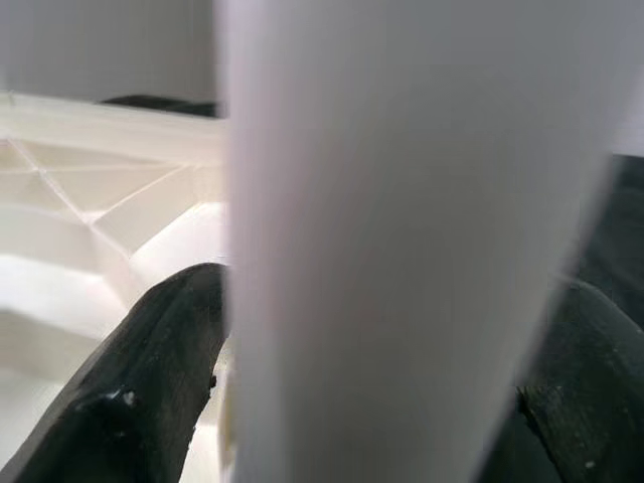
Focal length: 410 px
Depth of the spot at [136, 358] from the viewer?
The spot at [136, 358] appears at a camera distance of 6.1 cm.

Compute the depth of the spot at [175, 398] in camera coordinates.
Looking through the camera, the spot at [175, 398] is about 7.0 cm away.

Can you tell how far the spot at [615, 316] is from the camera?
The spot at [615, 316] is at a depth of 7.1 cm.

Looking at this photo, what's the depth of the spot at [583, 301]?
In camera coordinates, the spot at [583, 301] has a depth of 7.3 cm.

